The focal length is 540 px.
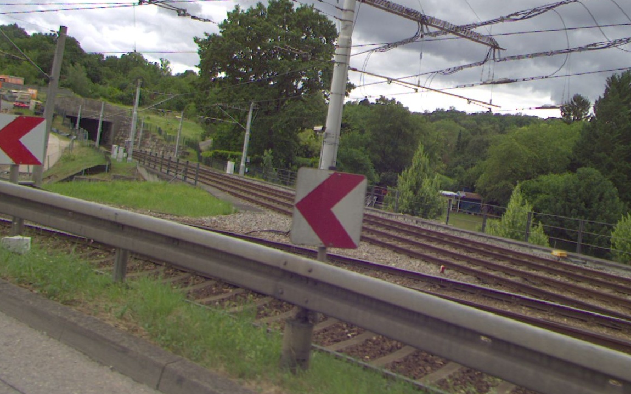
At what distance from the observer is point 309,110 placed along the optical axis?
55.9 metres

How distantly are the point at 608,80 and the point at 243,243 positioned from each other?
62315mm

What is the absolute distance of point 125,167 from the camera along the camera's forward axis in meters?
43.8

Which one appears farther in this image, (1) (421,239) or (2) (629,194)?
(2) (629,194)

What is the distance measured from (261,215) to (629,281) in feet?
39.1

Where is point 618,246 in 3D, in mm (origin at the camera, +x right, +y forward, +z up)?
(23567, 39820, -3830)

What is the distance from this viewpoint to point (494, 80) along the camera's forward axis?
514 inches

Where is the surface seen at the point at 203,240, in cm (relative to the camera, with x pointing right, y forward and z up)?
(-250, 1294, -94)

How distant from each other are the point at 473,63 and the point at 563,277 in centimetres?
844

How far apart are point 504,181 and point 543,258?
47.0 meters

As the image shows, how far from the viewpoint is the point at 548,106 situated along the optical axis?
50.2 feet

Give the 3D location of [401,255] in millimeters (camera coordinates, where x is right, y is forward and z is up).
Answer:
(2279, 14135, -1466)

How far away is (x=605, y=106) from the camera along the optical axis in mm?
60809

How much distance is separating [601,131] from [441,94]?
52734 mm

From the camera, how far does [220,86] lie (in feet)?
227

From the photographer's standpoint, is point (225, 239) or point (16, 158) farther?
point (225, 239)

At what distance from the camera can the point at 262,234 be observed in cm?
1522

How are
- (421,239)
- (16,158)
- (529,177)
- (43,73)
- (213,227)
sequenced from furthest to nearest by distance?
1. (529,177)
2. (43,73)
3. (421,239)
4. (213,227)
5. (16,158)

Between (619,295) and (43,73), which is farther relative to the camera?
(43,73)

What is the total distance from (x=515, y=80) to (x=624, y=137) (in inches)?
2238

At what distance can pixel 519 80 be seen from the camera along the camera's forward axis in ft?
40.4

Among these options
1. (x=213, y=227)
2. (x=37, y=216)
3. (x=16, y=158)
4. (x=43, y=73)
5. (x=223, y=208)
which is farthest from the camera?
(x=43, y=73)

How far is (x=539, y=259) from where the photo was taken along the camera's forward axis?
1607 cm
